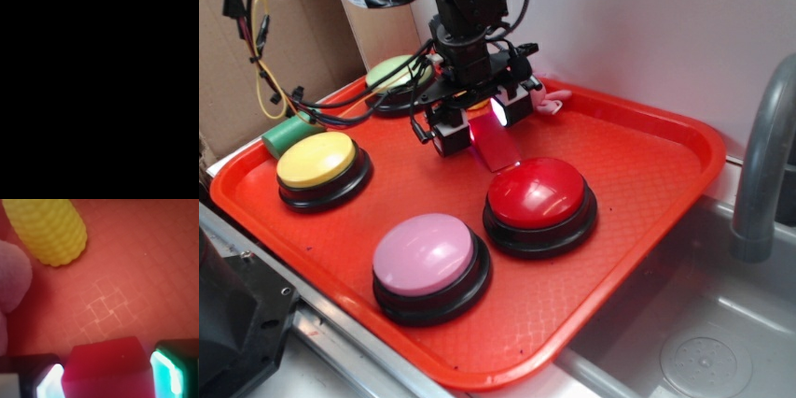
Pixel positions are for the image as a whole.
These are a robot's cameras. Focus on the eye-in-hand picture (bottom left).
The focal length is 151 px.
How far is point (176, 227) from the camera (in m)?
0.08
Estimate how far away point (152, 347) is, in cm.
7.2
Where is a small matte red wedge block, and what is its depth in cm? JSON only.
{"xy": [106, 381], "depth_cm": 4.5}
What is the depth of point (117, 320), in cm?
7.5
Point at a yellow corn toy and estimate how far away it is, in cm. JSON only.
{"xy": [46, 228], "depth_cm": 5.8}
